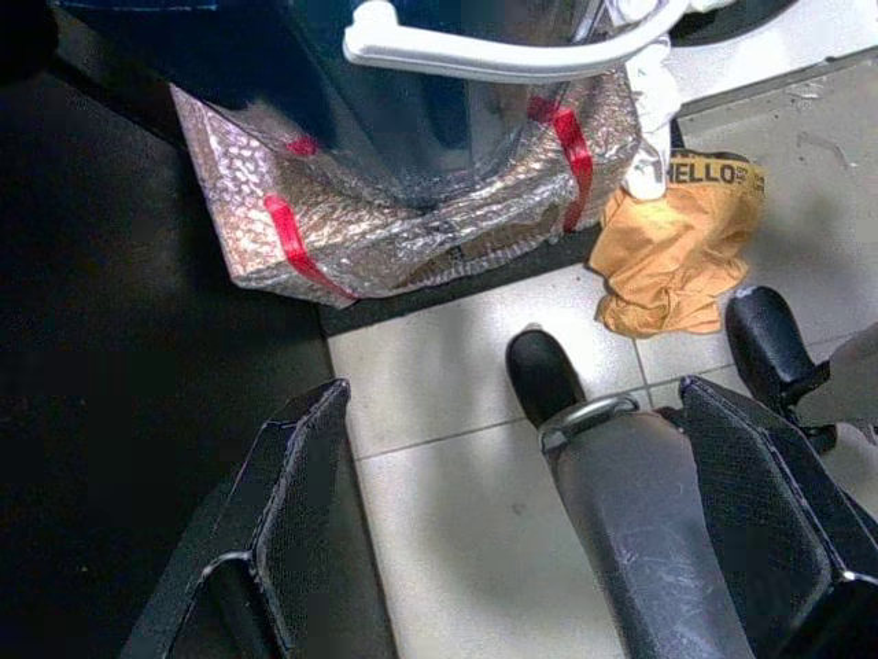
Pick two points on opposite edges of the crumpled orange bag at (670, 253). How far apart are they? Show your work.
Real size ≈ 20.0 cm
Edge pixels: (649, 335), (698, 152)
Apparent size = √((698 − 649)² + (335 − 152)²) = 189 px
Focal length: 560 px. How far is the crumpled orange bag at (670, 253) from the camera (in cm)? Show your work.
Depth = focal length × real size ÷ apparent size = 560 × 20.0 ÷ 189 = 59.3 cm
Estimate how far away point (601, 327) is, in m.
0.645
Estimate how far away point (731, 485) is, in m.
0.093
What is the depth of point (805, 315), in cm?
62.2
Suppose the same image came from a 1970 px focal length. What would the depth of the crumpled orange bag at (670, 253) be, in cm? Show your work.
Depth = focal length × real size ÷ apparent size = 1970 × 20.0 ÷ 189 = 208.5 cm
